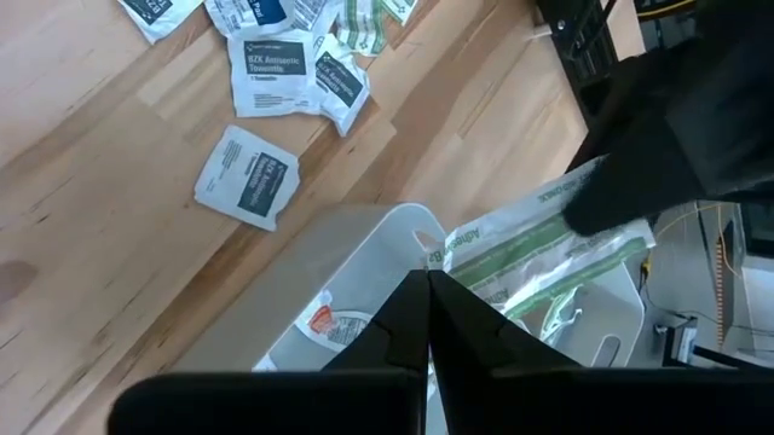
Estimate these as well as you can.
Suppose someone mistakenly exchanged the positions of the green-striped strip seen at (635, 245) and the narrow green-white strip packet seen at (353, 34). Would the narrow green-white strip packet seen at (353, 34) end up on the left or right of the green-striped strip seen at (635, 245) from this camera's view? Right
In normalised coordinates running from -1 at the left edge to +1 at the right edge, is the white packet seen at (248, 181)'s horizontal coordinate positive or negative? Negative
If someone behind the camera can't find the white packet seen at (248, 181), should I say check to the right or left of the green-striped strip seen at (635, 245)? Left
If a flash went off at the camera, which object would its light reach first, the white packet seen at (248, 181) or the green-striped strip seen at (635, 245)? The green-striped strip
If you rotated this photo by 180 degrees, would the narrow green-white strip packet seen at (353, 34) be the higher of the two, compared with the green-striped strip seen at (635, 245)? No
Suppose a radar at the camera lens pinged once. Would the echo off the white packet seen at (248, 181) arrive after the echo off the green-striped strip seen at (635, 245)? Yes
